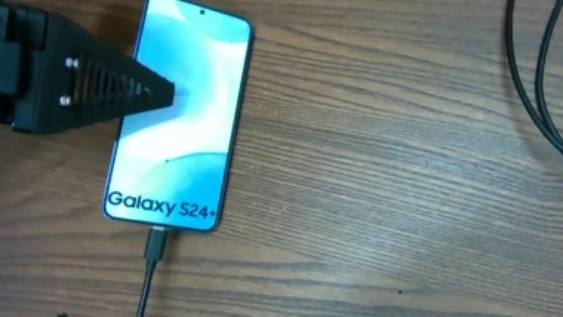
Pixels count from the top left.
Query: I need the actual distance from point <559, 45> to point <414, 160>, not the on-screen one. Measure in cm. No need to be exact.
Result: 12
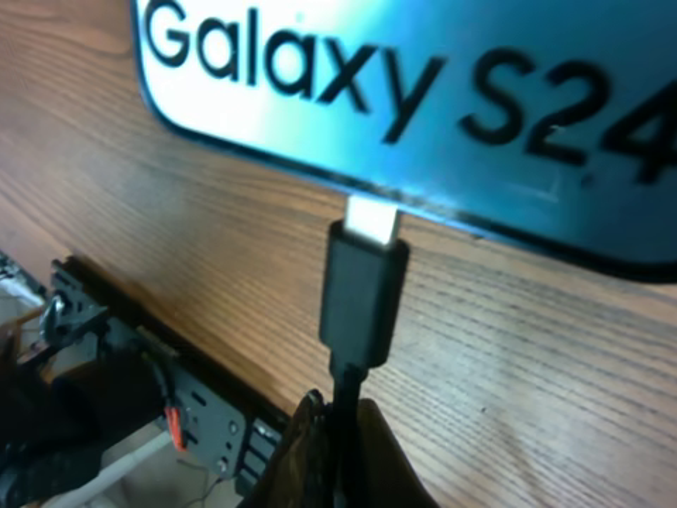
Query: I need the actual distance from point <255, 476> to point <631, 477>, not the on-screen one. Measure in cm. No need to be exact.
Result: 24
